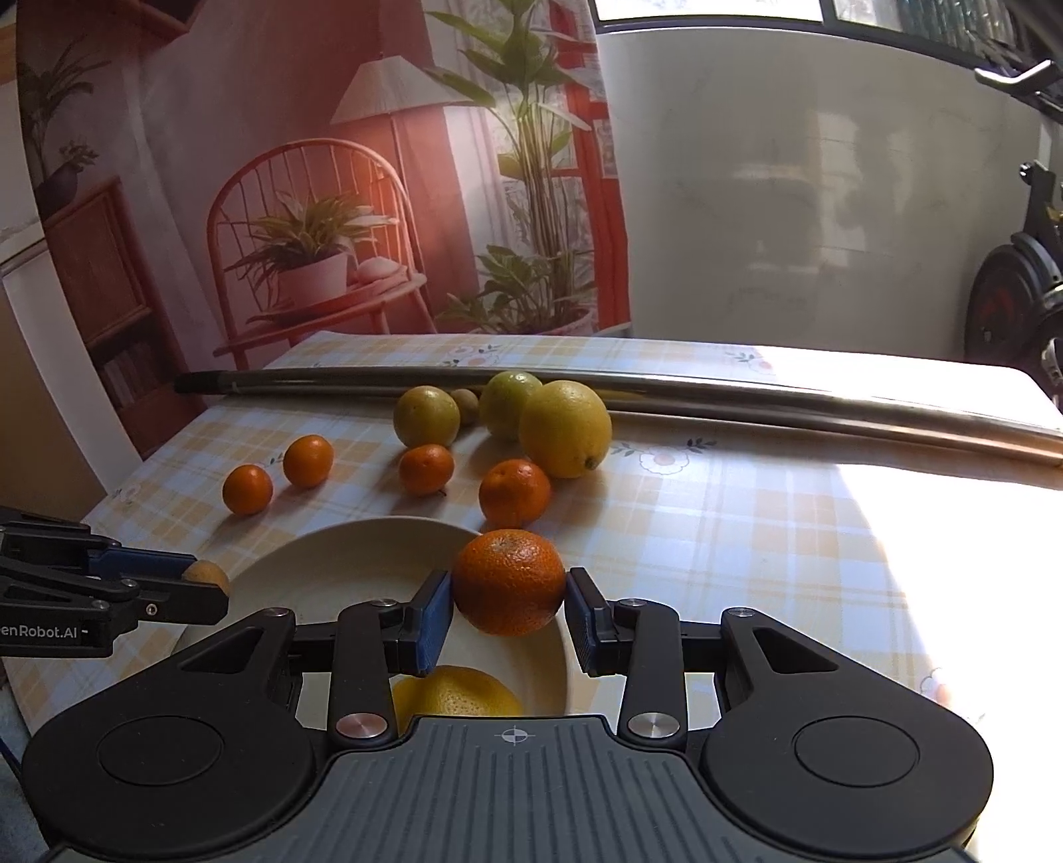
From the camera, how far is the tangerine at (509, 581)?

12.7 cm

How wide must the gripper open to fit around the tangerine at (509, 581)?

3.0 cm

